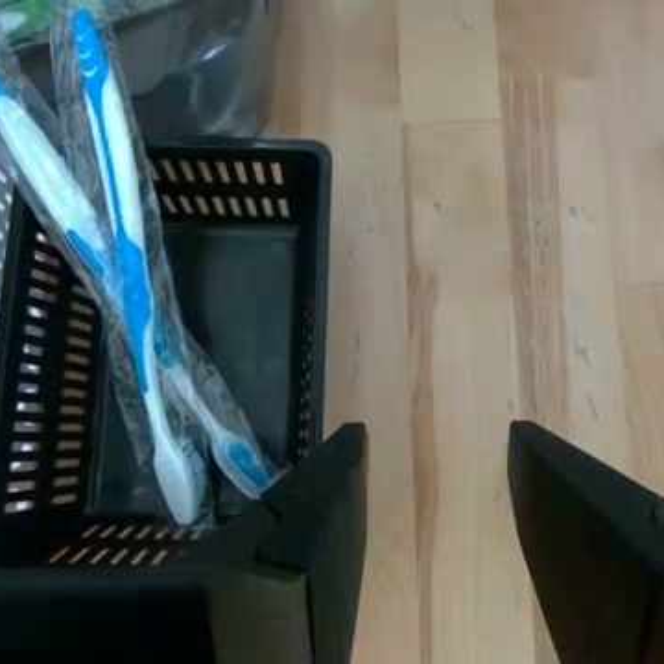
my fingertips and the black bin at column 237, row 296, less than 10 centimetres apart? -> No
